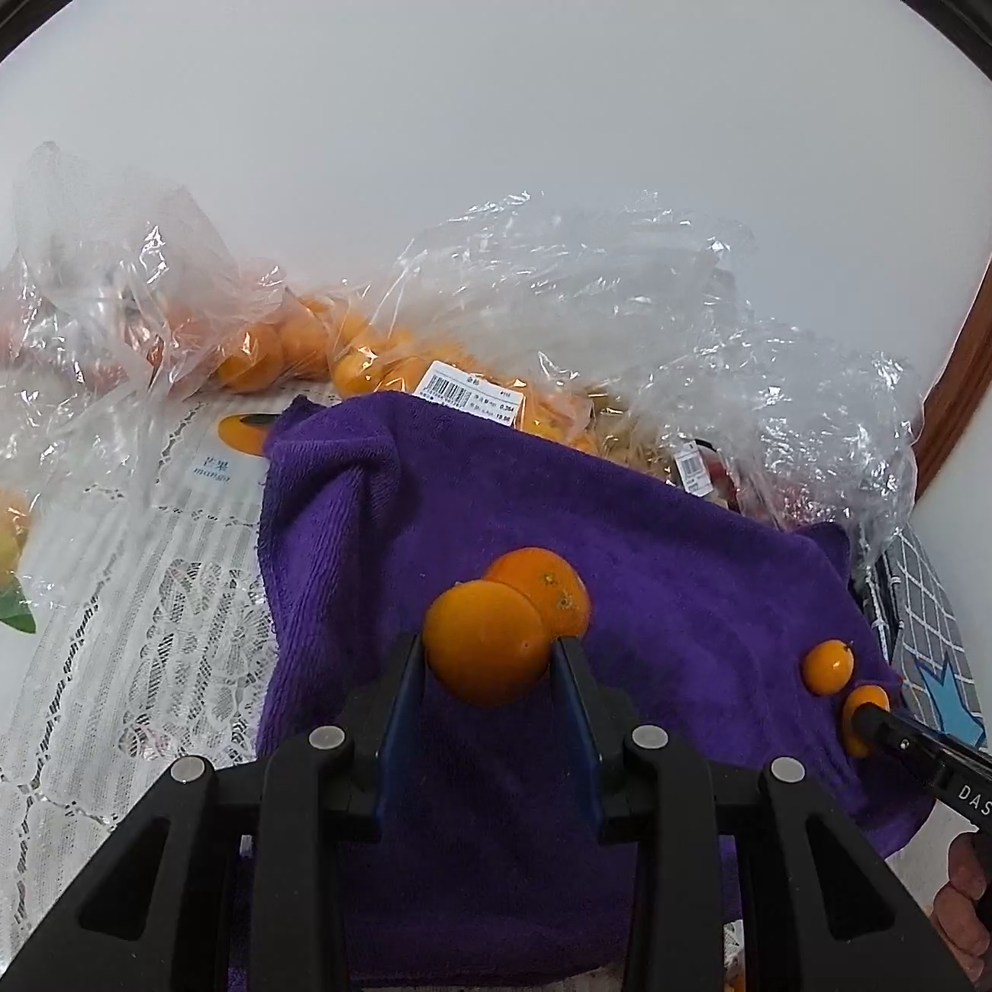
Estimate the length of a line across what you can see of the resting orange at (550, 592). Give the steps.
Actual size ≈ 3.8 cm
Opposite edges: (506, 554), (587, 625)
Size in pixels = √((587 - 506)² + (625 - 554)²) = 108 px
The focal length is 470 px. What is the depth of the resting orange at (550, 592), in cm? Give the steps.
Distance from the camera = focal length × actual size / size in pixels = 470 × 3.8 / 108 = 16.5 cm
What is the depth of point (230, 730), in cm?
11.2
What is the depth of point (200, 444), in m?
0.186
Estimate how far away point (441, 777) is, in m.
0.124
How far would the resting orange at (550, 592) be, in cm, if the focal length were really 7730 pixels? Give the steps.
Distance from the camera = focal length × actual size / size in pixels = 7730 × 3.8 / 108 = 272.0 cm
